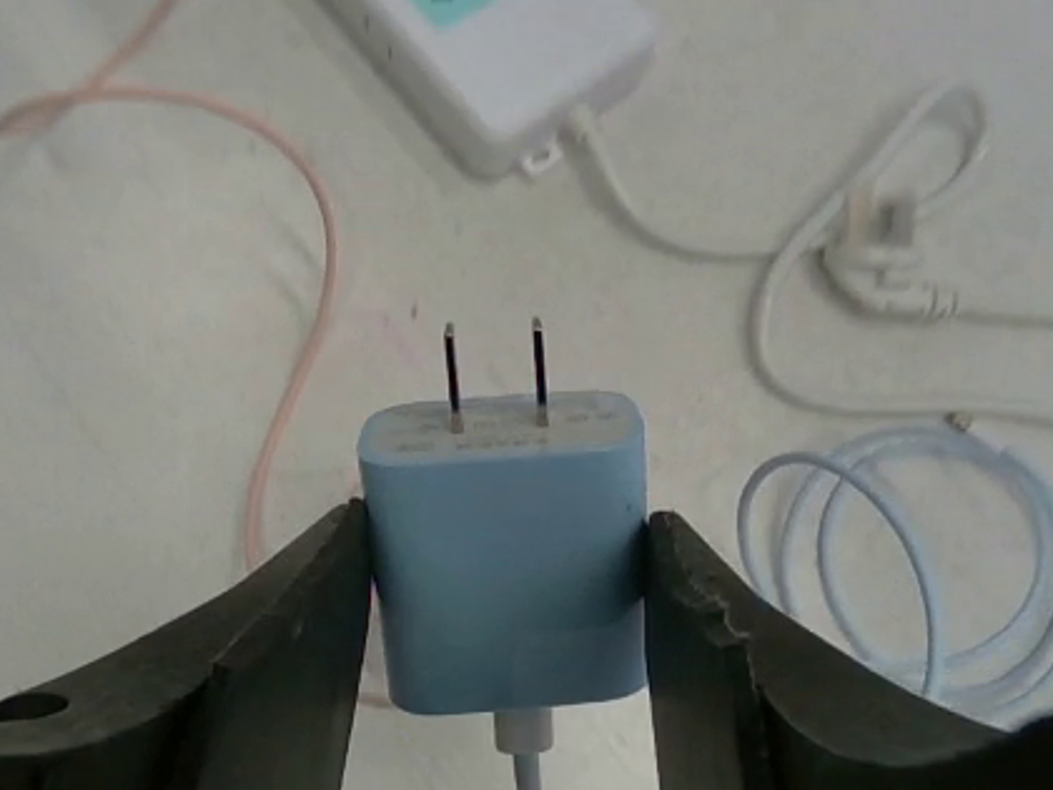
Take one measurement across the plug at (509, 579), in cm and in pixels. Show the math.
True size ≈ 4.6 cm
Endpoints: (499, 399), (517, 707)
Apparent size = √((517 - 499)² + (707 - 399)²) = 309 px
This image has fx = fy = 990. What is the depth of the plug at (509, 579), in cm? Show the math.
Depth = focal length · true size / apparent size = 990 · 4.6 / 309 = 14.7 cm
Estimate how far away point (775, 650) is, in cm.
9.2
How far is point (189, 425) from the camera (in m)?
0.31
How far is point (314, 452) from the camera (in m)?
0.32
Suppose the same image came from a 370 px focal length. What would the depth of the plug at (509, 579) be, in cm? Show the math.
Depth = focal length · true size / apparent size = 370 · 4.6 / 309 = 5.5 cm
